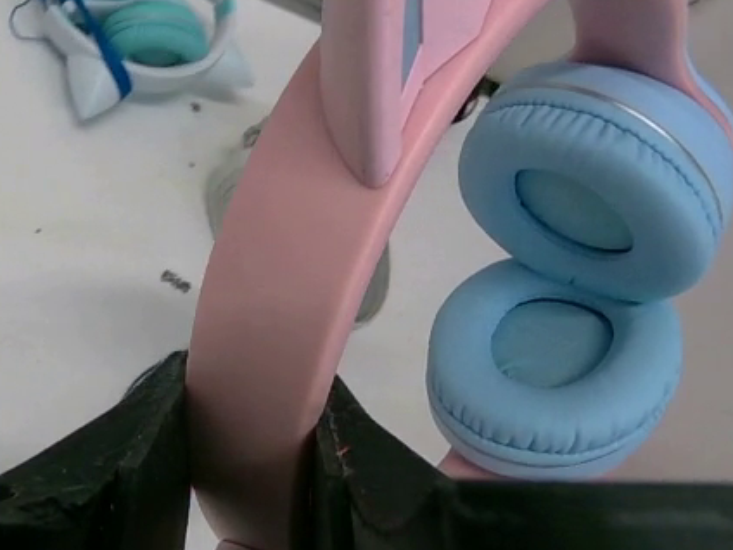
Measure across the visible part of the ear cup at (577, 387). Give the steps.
Actual size ≈ 7.5 cm
Opposite edges: (429, 347), (663, 410)
Size in the image = √((663 − 429)² + (410 − 347)²) = 242 px
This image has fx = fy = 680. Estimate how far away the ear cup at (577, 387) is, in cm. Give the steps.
Depth = focal length × actual size ÷ size in the image = 680 × 7.5 ÷ 242 = 21.1 cm
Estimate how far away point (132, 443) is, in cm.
9.5
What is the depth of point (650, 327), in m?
0.215
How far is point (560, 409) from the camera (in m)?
0.215
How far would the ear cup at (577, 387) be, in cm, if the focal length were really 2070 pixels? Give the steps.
Depth = focal length × actual size ÷ size in the image = 2070 × 7.5 ÷ 242 = 64.2 cm
